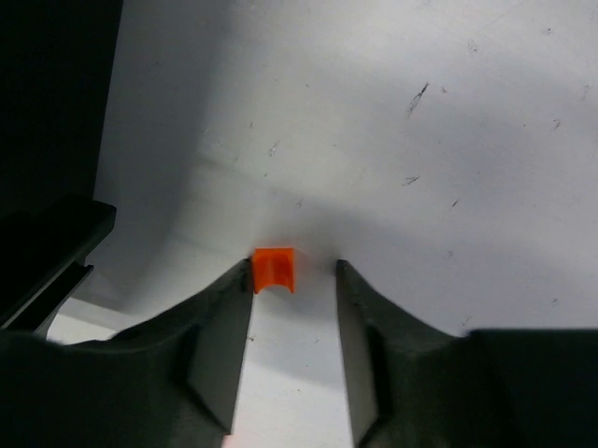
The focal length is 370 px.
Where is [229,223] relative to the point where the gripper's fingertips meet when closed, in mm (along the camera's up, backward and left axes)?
(18, 8, 24)

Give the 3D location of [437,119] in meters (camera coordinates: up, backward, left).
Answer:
(0.035, -0.125, -0.045)

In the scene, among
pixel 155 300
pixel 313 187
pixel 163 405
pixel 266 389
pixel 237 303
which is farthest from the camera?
pixel 266 389

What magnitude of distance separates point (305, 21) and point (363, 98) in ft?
0.10

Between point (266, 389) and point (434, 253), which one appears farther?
point (266, 389)

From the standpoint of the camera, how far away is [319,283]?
15.4 centimetres

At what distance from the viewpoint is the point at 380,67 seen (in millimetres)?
117

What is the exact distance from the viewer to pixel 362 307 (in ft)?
0.30

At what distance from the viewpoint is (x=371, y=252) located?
0.484 feet

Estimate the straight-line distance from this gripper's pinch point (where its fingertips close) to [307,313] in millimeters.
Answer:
25

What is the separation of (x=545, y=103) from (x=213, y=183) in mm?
118

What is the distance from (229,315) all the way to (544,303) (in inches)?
5.44

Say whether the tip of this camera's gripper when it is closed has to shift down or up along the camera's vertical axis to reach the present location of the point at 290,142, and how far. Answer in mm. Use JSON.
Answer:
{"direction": "up", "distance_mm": 46}

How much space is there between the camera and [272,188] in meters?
0.14

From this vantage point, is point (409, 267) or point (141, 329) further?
point (409, 267)

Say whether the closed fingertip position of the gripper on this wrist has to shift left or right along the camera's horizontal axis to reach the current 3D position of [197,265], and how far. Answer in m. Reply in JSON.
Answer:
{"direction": "left", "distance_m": 0.039}

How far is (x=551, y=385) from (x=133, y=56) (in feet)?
0.43

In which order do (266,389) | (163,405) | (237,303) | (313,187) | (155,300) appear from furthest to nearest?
(266,389) → (155,300) → (313,187) → (237,303) → (163,405)

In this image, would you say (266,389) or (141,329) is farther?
(266,389)

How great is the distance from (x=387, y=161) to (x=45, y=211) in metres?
0.11

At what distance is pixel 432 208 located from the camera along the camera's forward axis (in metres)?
0.14

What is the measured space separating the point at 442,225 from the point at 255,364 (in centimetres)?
10.7

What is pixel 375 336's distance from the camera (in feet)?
0.24

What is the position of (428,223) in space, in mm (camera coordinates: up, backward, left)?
(-1, -142, -47)

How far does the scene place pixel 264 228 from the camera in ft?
0.47

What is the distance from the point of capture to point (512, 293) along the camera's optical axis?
15.7cm

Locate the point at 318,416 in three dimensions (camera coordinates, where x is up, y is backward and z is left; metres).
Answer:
(-0.102, -0.191, -0.006)
